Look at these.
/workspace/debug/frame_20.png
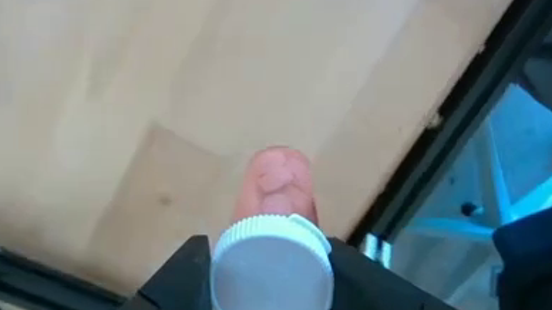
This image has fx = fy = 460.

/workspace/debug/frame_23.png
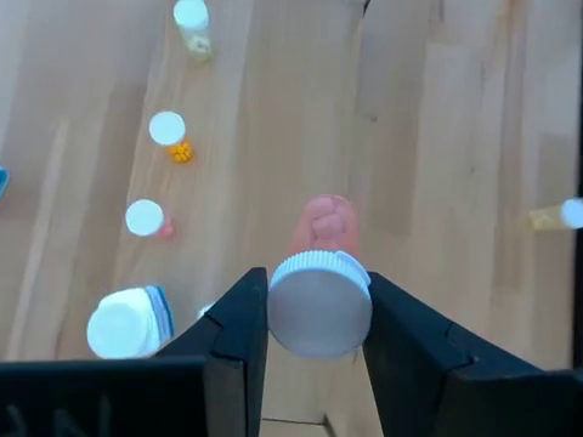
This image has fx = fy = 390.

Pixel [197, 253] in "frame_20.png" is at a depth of 9.2 centimeters.
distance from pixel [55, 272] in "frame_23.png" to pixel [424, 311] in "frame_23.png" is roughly 39.8 centimeters
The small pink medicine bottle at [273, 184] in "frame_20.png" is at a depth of 13.7 centimeters.
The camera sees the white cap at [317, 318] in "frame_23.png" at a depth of 9.2 centimeters.
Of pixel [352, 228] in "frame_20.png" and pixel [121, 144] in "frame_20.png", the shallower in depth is pixel [121, 144] in "frame_20.png".
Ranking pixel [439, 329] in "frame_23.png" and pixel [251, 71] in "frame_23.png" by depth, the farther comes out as pixel [251, 71] in "frame_23.png".
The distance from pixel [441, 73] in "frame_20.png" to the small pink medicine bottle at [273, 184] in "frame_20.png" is 17.6 centimeters.
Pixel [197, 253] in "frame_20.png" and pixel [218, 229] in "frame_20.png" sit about 19.2 centimeters from each other.
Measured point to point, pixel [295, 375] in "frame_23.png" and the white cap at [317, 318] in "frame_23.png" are 27.7 centimeters apart.
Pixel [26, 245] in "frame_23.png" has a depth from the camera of 37.9 centimeters.
